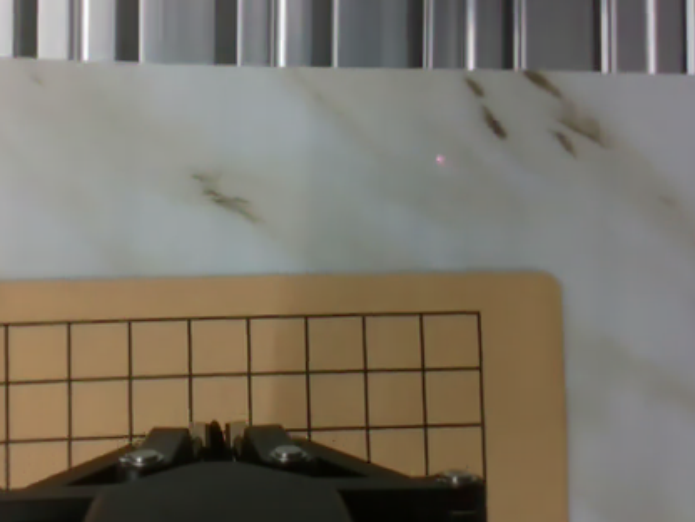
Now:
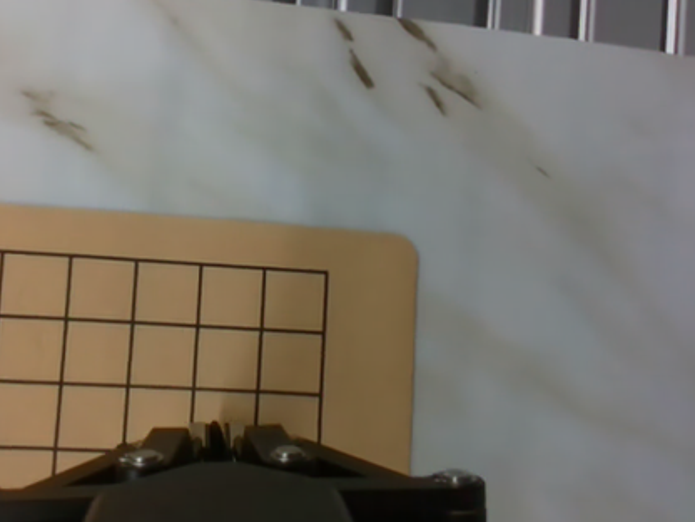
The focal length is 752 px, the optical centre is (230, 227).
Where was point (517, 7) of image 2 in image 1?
[630, 51]
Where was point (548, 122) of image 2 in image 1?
[670, 154]
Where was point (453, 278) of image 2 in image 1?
[594, 307]
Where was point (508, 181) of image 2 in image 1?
[638, 212]
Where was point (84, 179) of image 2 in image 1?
[252, 248]
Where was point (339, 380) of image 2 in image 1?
[498, 410]
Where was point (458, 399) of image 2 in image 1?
[607, 417]
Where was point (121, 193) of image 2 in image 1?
[286, 257]
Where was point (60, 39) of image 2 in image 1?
[221, 124]
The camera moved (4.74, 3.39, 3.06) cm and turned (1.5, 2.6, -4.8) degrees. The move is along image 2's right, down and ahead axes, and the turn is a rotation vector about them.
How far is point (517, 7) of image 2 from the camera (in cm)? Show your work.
Same point in image 1: (630, 51)
Lens distortion: small
Without the rotation = (630, 51) rotated by (-1.5, -2.6, 4.8) degrees = (597, 107)
Disparity in y = 107 - 7 = 100 px
Pixels from centre = 107 - 227 = -120 px
Depth = (focal length × move down - pixels from centre × move ahead) / disparity = (752 × 3.39 - (-120) × 3.06) / 100 = (2549.28 - (-367.2)) / 100 = 2916.48 / 100 = 29.2 cm
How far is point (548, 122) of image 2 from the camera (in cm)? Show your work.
Same point in image 1: (670, 154)
Lens distortion: small
Without the rotation = (670, 154) rotated by (-1.5, -2.6, 4.8) degrees = (628, 210)
Disparity in y = 210 - 122 = 88 px
Pixels from centre = 210 - 227 = -17 px
Depth = (focal length × move down - pixels from centre × move ahead) / disparity = (752 × 3.39 - (-17) × 3.06) / 88 = (2549.28 - (-52.02)) / 88 = 2601.3 / 88 = 29.6 cm
